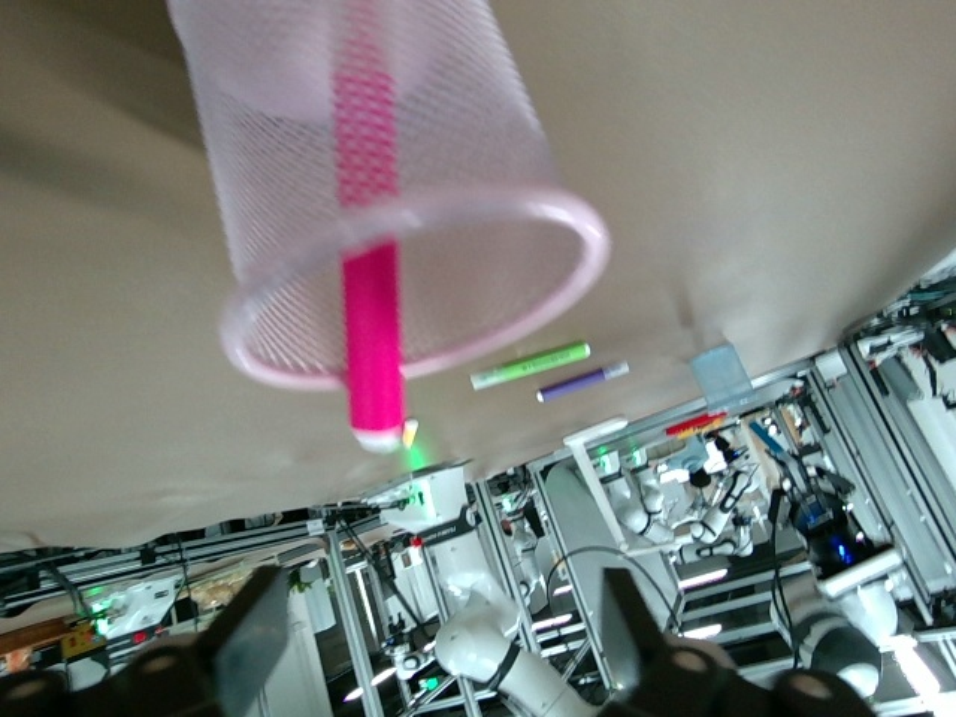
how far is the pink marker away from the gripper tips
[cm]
11.7
